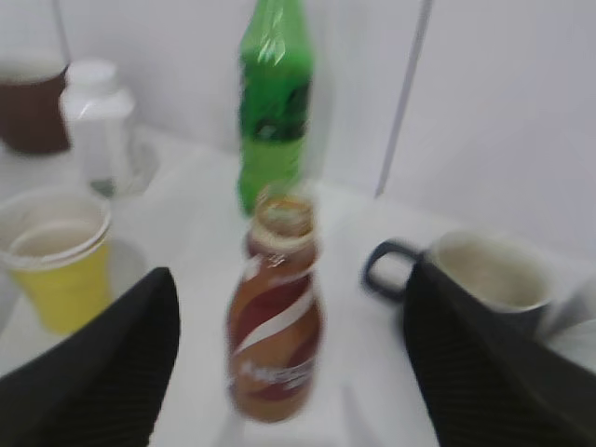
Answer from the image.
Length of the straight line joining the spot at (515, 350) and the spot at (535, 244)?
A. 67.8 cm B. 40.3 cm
B.

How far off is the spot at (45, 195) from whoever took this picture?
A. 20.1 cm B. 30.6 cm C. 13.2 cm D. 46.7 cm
B.

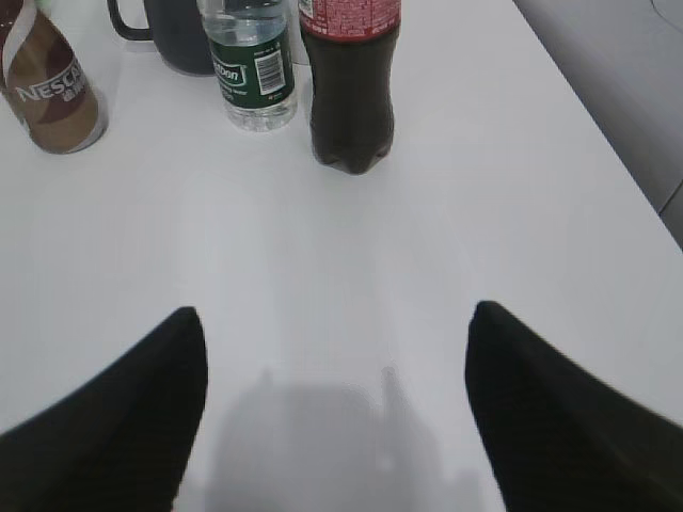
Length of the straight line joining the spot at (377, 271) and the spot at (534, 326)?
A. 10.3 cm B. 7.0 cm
A.

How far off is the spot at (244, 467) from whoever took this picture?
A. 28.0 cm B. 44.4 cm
A.

